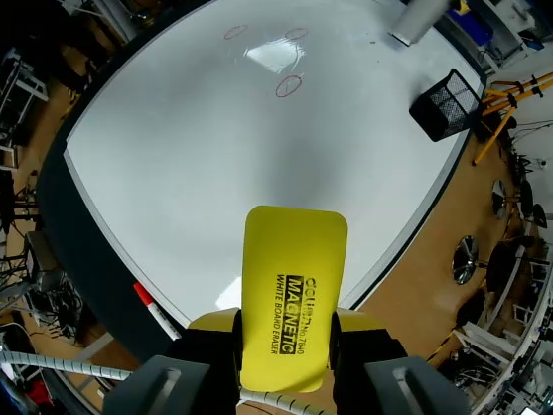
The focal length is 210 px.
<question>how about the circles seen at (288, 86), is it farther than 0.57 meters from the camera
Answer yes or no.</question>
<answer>No.</answer>
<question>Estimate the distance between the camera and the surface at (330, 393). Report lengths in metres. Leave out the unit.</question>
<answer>0.991</answer>
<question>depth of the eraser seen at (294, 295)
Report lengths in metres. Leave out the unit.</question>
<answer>0.090</answer>
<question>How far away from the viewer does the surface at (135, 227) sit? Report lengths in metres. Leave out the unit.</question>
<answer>0.249</answer>
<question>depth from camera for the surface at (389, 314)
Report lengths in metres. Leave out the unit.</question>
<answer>1.037</answer>
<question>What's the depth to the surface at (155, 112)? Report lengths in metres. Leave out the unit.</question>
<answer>0.257</answer>
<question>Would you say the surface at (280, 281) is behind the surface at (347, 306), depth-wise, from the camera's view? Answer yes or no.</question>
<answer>No.</answer>
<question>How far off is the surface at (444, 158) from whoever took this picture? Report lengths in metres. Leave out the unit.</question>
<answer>0.266</answer>
